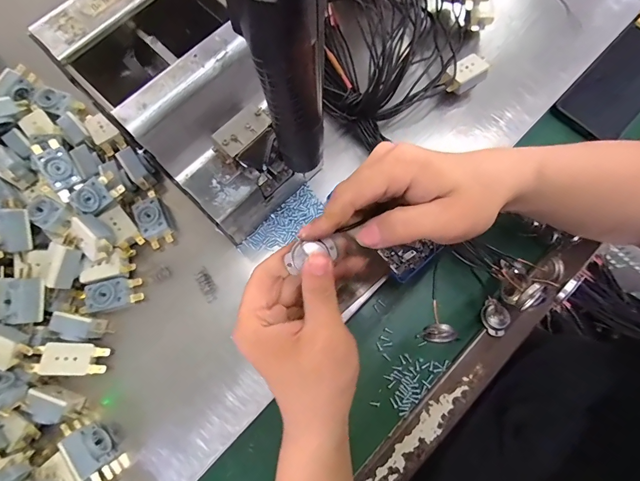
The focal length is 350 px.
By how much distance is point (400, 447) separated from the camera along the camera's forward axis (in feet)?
1.077

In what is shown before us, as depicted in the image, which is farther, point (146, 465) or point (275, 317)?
point (146, 465)

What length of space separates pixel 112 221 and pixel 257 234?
0.455 feet

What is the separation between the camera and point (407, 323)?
357 mm

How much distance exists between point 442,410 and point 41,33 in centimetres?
44.9

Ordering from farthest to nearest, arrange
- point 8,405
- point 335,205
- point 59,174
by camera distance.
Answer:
1. point 59,174
2. point 8,405
3. point 335,205

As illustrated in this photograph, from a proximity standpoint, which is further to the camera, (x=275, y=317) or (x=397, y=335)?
(x=397, y=335)

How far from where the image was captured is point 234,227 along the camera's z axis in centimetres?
31.2

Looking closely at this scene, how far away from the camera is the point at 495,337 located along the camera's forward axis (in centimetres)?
34.9

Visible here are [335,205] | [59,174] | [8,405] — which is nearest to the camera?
[335,205]

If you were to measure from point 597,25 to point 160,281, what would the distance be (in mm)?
595

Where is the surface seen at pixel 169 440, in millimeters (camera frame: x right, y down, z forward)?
(-134, 178, 311)

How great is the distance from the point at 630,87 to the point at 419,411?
51.2 cm

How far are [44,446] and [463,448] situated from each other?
1.235ft

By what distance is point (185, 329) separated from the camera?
0.335 meters

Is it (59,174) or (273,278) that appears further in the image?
(59,174)

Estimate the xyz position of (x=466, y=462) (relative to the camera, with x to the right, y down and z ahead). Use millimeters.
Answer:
(132, 199, 314)

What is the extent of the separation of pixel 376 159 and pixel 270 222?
17.4 centimetres

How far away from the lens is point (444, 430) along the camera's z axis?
332 mm

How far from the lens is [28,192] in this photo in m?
0.346

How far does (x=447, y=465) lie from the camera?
0.324m

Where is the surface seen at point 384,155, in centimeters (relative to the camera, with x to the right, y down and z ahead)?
(3.9, -5.1, 20.8)

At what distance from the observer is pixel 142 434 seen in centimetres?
31.6
